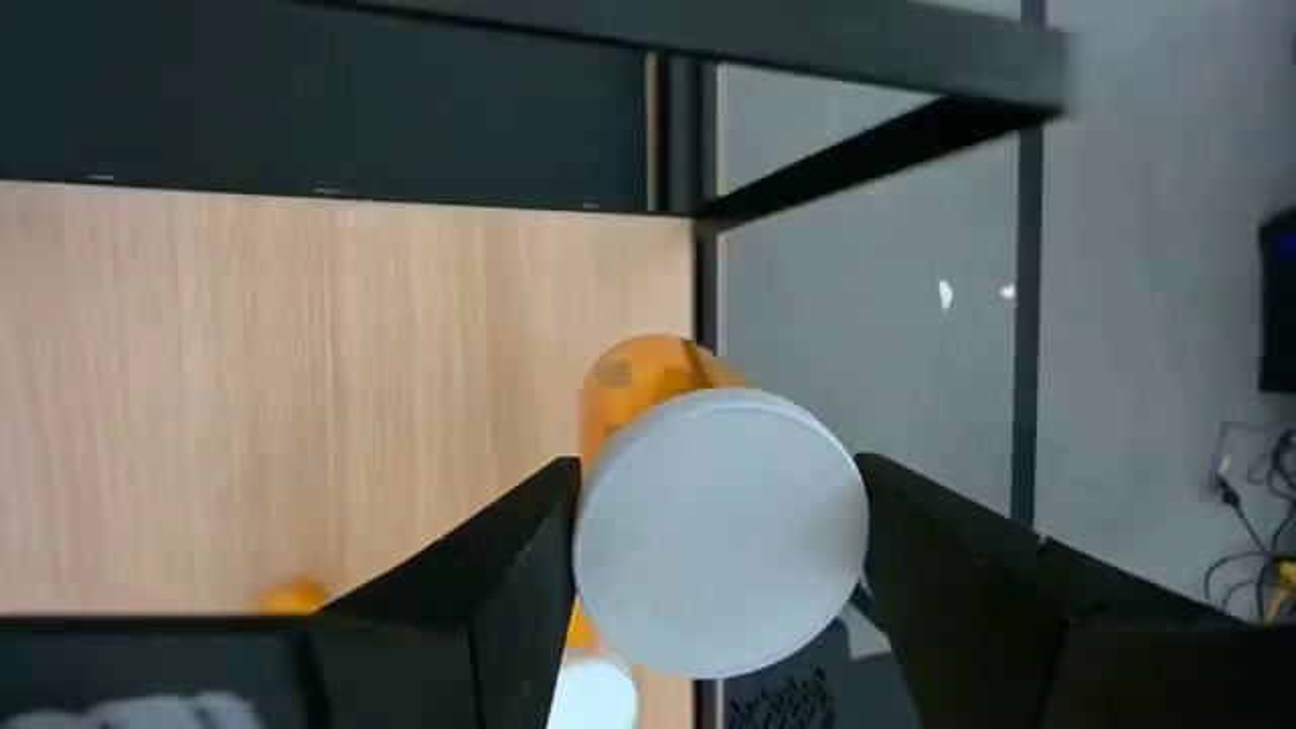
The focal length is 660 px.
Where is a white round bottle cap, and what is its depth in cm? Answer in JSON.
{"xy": [721, 523], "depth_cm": 9.4}
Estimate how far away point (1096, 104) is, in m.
1.50
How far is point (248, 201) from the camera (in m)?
0.17
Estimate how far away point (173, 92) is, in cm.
20.5
